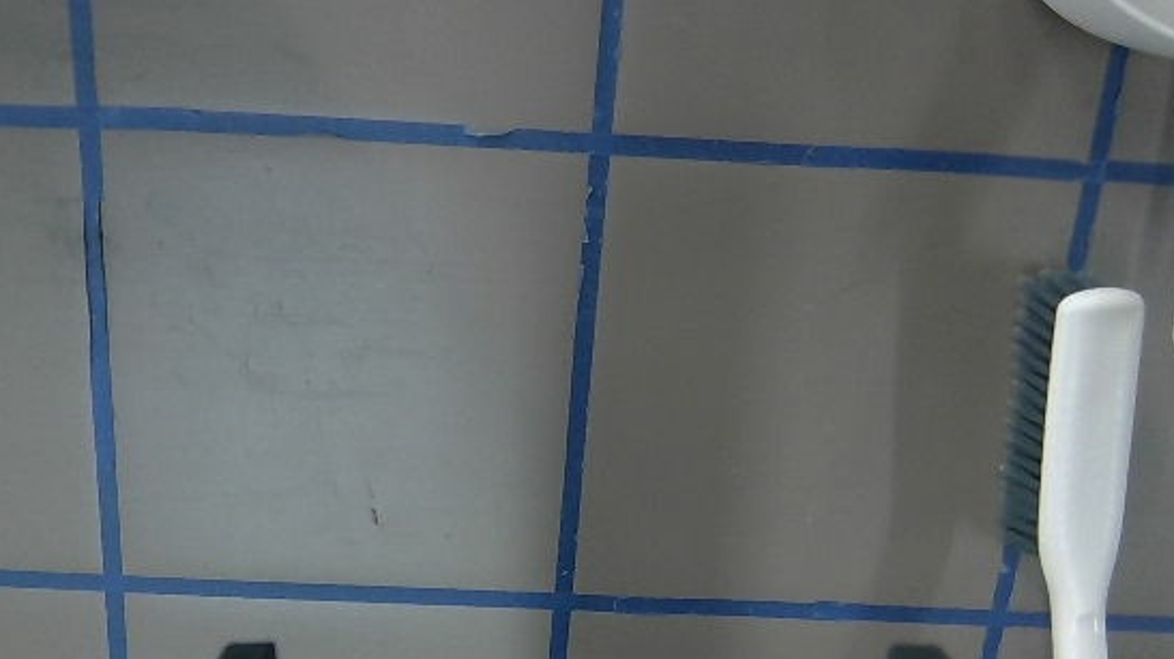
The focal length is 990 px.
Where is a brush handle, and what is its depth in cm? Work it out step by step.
Location: (1095, 355)
Edge pixels: (1039, 522), (1121, 527)
Span in the image = √((1121 - 1039)² + (527 - 522)²) = 82 px
Actual span ≈ 3.8 cm
Depth = focal length · actual span / span in the image = 990 · 3.8 / 82 = 45.9 cm
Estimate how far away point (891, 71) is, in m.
0.471
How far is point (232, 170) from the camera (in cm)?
47.4
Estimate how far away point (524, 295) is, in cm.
48.7
